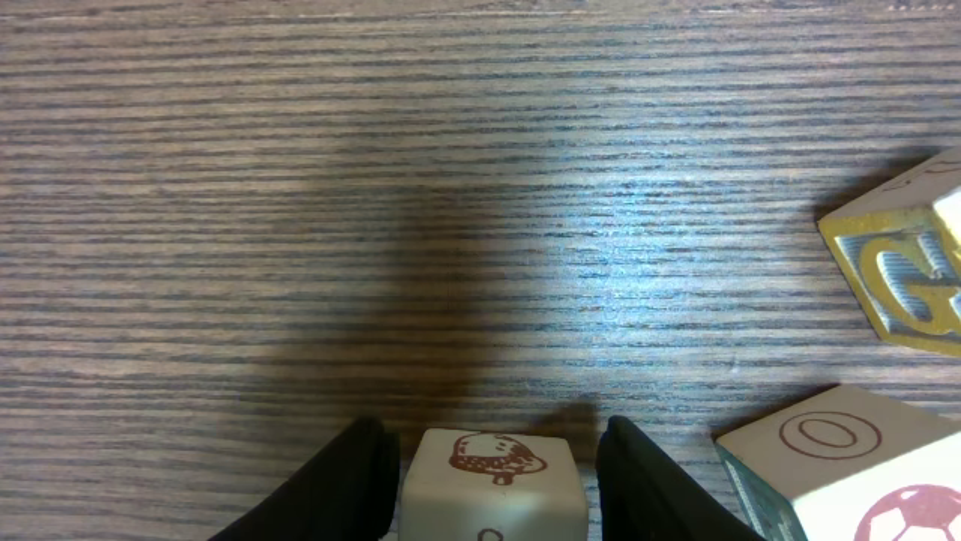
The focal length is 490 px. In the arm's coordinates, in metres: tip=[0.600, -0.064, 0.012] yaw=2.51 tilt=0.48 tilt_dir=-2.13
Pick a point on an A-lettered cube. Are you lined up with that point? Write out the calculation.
A-lettered cube: pixel (491, 483)
Going straight down, the gripper lands at: (477, 444)
Offset right in the picture ~ 0.003 m
Offset up in the picture ~ -0.001 m
Picture right, in the arm's axes = (cos(yaw), sin(yaw)) = (cos(2.51), sin(2.51)) = (-0.807, 0.590)
Picture up, in the arm's axes = (-sin(yaw), cos(yaw)) = (-0.590, -0.807)
Move = offset right * picture right + offset up * picture up = 0.003 * (-0.807, 0.590) + (-0.001) * (-0.590, -0.807) = (-0.002, 0.003) m
Target = tip + move = (0.600, -0.064) + (-0.002, 0.003) = (0.598, -0.061) m
Distance to move = sqrt((-0.002)**2 + 0.003**2) = 0.004 m
Lined up (within 0.02 m)? 0.004 < 0.02, so yes
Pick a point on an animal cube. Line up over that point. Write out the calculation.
Animal cube: pixel (892, 232)
Going straight down, the gripper lands at: (477, 444)
Offset right in the picture ~ 0.072 m
Offset up in the picture ~ 0.042 m
Picture right, in the arm's axes = (cos(yaw), sin(yaw)) = (cos(2.51), sin(2.51)) = (-0.807, 0.590)
Picture up, in the arm's axes = (-sin(yaw), cos(yaw)) = (-0.590, -0.807)
Move = offset right * picture right + offset up * picture up = 0.072 * (-0.807, 0.590) + 0.042 * (-0.590, -0.807) = (-0.083, 0.009) m
Target = tip + move = (0.600, -0.064) + (-0.083, 0.009) = (0.517, -0.055) m
Distance to move = sqrt((-0.083)**2 + 0.009**2) = 0.083 m
Lined up before the move (within 0.02 m)? 0.083 >= 0.02, so no
